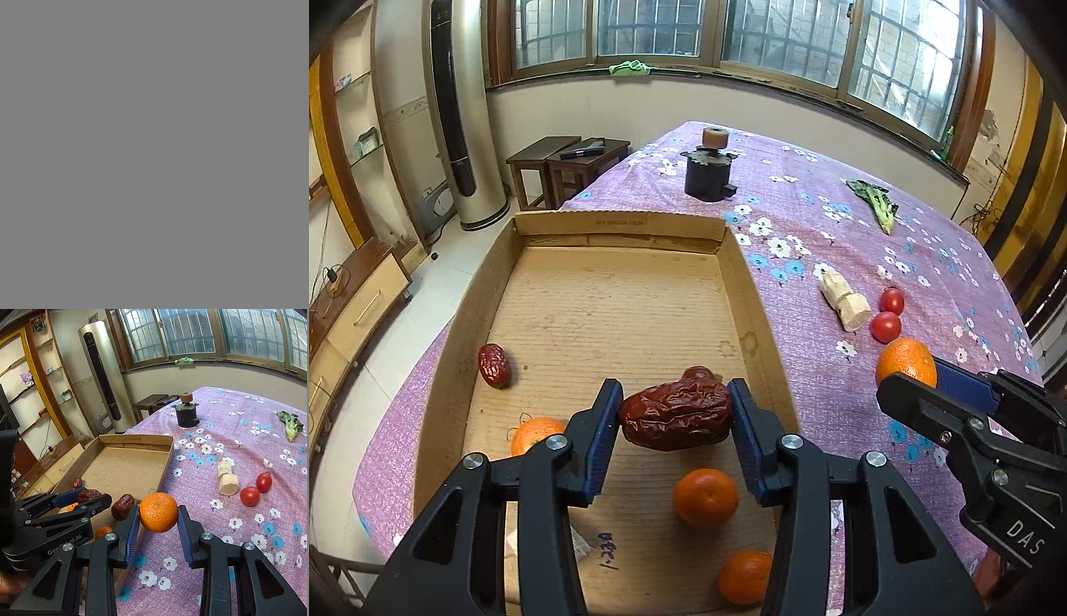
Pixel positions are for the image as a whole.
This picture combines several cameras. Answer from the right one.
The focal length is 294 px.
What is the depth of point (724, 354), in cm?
20.9
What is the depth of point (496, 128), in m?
1.36
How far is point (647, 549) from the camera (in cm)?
11.8
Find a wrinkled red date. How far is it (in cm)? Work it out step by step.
Pixel: (676, 417)
Edge pixels: (619, 420), (732, 400)
Apparent size = sqrt((732 - 619)**2 + (420 - 400)**2) = 115 px
Actual size ~ 4.2 cm
Depth = focal length * actual size / apparent size = 294 * 4.2 / 115 = 10.7 cm
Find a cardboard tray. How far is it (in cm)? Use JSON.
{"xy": [621, 223], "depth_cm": 25.1}
